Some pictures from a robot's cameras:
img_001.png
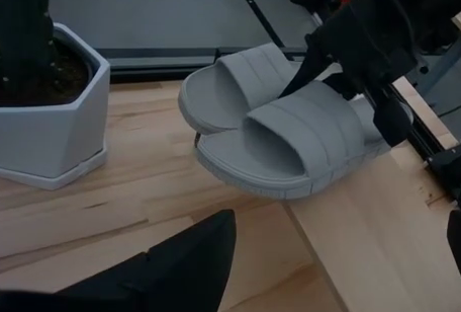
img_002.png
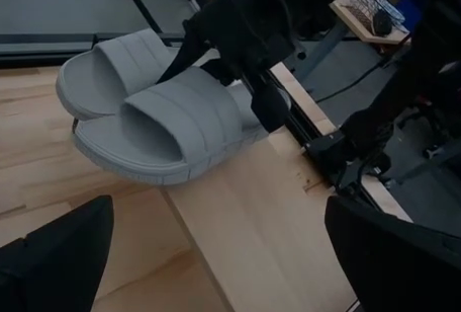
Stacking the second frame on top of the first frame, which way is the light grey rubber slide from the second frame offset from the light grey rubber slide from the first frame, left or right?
left
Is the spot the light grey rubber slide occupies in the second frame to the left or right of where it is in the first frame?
left
